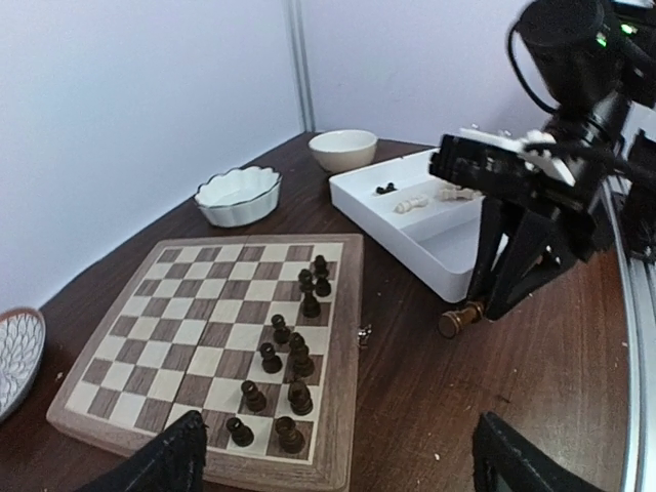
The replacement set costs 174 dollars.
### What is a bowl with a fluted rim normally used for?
Holding or serving food.

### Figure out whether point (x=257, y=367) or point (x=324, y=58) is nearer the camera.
point (x=257, y=367)

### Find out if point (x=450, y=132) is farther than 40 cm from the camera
yes

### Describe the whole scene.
A checkered wooden board with dark chess pieces standing along one side rests on a dark wooden surface. Around it are pale bowls and a white tray with a few pieces lying inside. On the right, a black robot gripper is holding a brown piece.

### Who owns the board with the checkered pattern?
The photo can't tell me that.

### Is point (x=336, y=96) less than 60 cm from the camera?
no

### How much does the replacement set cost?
174 dollars.

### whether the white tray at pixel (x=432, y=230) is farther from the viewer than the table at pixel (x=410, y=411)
yes

